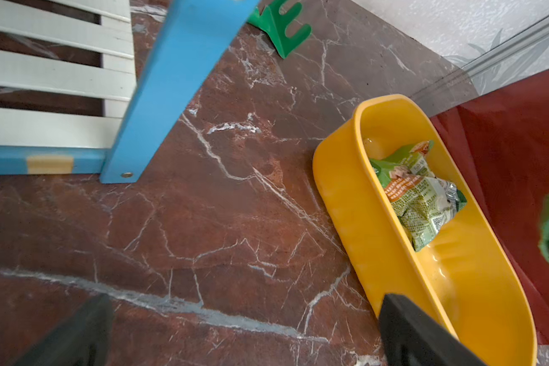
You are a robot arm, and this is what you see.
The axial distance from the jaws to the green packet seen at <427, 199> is 15 cm.
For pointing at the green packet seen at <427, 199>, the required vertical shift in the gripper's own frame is down.
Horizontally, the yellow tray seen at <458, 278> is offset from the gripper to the right.
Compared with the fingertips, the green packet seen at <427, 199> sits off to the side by 17 cm to the right.
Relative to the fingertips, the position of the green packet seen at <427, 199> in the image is higher.
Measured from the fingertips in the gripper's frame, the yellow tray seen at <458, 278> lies 23 cm to the right, 17 cm down and 15 cm forward.
